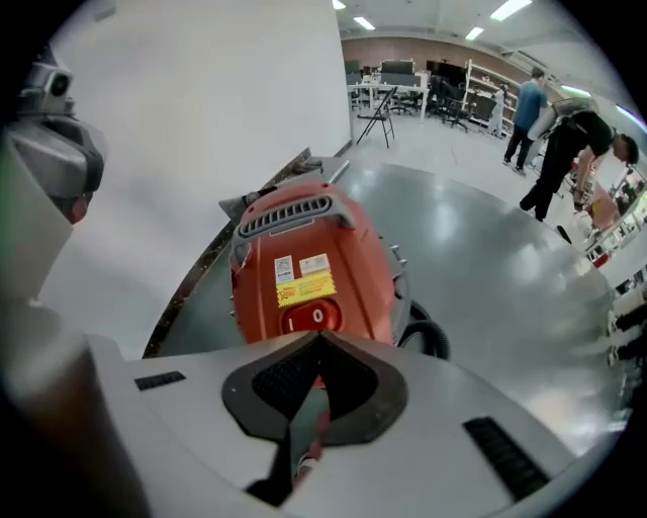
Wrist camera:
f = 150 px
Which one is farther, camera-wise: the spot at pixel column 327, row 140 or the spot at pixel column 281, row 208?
the spot at pixel column 327, row 140
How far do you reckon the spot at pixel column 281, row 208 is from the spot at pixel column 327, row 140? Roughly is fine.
165 centimetres
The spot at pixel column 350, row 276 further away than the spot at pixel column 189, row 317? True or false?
false
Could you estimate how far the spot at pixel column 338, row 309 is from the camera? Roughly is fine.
14 centimetres
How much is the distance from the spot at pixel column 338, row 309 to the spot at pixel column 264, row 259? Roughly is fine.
10 centimetres
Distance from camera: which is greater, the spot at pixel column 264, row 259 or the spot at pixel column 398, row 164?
the spot at pixel column 398, row 164
